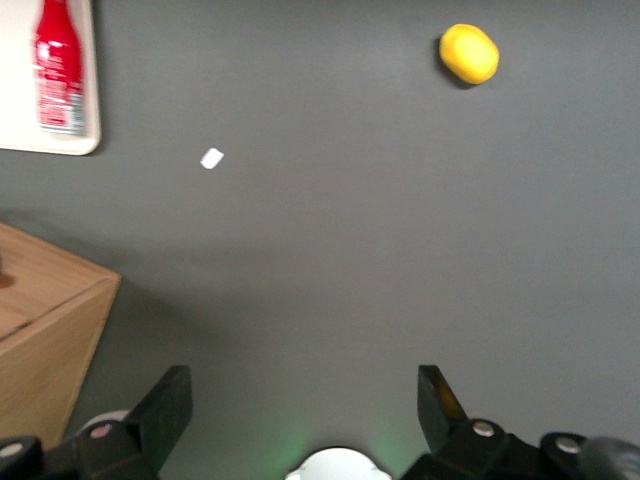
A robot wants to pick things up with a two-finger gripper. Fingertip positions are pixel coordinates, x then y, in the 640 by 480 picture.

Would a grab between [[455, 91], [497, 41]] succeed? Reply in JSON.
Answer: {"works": true}

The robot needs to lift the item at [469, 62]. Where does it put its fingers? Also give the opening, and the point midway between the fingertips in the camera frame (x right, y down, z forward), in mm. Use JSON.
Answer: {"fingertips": [[437, 35], [484, 84]], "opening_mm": 90, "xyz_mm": [180, -237, 503]}

